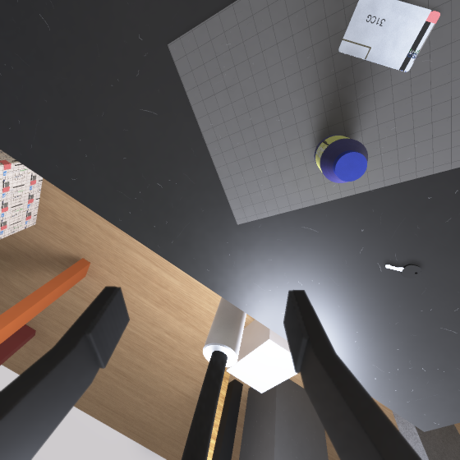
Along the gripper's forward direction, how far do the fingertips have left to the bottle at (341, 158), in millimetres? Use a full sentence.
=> To be level with the bottle at (341, 158), the gripper must still advance 166 mm.
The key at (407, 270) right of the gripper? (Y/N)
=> Y
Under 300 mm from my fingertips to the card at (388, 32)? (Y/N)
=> N
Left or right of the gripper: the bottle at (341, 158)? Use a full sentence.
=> Horizontally, the bottle at (341, 158) is offset from the gripper to the right.
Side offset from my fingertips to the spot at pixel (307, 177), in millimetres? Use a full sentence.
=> The side offset from the fingertips to the spot at pixel (307, 177) works out to 125 mm to the right.
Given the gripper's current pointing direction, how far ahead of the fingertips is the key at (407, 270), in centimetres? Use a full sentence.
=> Moving straight along its axis, the tool tip reaches the level of the key at (407, 270) after 23.1 cm.
